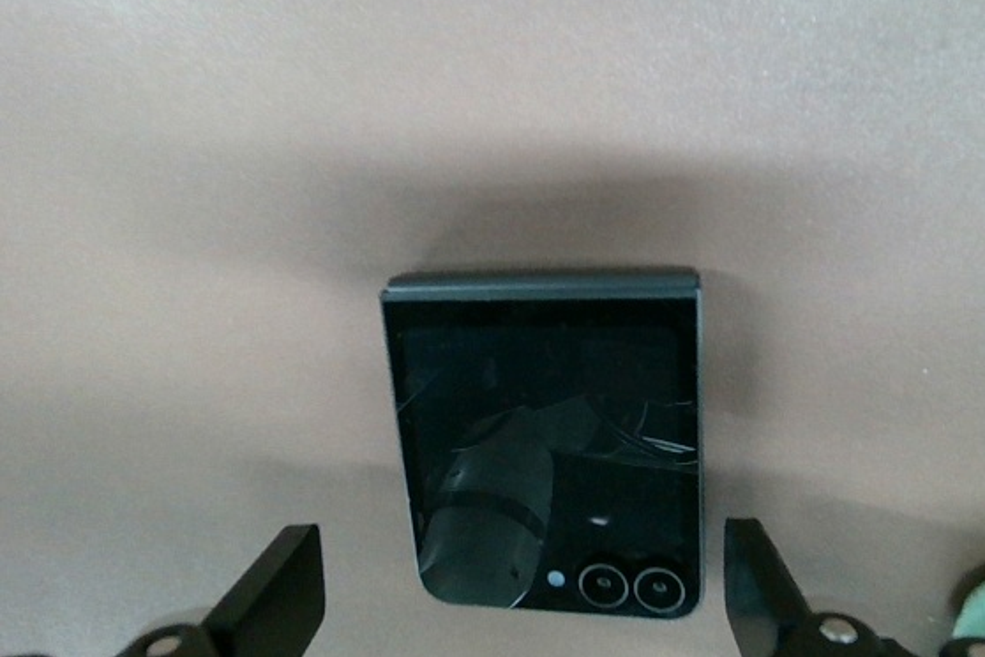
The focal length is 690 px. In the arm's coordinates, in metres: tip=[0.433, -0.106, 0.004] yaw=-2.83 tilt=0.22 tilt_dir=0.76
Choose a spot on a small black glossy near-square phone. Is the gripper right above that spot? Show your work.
Small black glossy near-square phone: at (544, 451)
Spot straight below the gripper: (524, 534)
Gap right in the image ≈ 0.006 m
Gap up in the image ≈ 0.023 m
Image right, in the arm's axes = (cos(yaw), sin(yaw)) = (cos(-2.83), sin(-2.83)) = (-0.952, -0.307)
Image up, in the arm's axes = (-sin(yaw), cos(yaw)) = (0.307, -0.952)
Move = gap right × image right + gap up × image up = 0.006 × (-0.952, -0.307) + 0.023 × (0.307, -0.952) = (0.001, -0.024) m
Goal = tip + move = (0.433, -0.106) + (0.001, -0.024) = (0.434, -0.130) m
Length of the move = √(0.001² + (-0.024)²) = 0.024 m
Lined up (within 0.02 m)? 0.024 ≥ 0.02, so no
